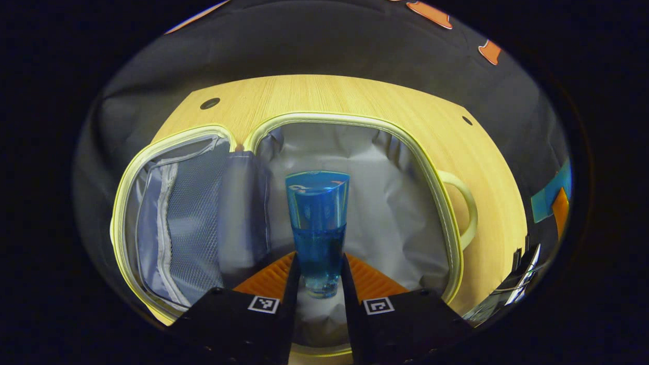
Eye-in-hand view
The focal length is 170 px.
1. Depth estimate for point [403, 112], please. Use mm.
Estimated at 370 mm.
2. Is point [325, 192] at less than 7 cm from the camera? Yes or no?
no
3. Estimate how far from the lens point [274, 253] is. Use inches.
Estimated at 6.8 in.
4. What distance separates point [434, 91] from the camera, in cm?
It's roughly 44.8 cm from the lens.
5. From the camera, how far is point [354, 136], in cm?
Approximately 24.4 cm.
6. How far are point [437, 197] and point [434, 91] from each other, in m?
Just about 0.593 m.
